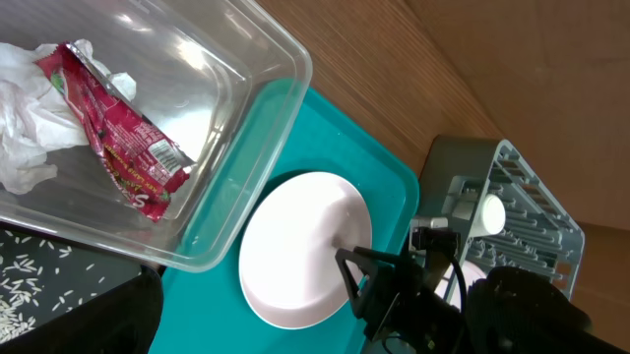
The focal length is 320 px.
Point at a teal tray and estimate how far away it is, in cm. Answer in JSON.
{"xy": [211, 324], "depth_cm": 33.3}
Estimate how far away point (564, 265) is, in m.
0.733
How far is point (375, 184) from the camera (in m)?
0.451
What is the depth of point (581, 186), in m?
0.713
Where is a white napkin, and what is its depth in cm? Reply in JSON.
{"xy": [40, 124], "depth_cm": 21.4}
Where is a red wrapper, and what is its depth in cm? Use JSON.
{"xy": [141, 155], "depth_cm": 26.1}
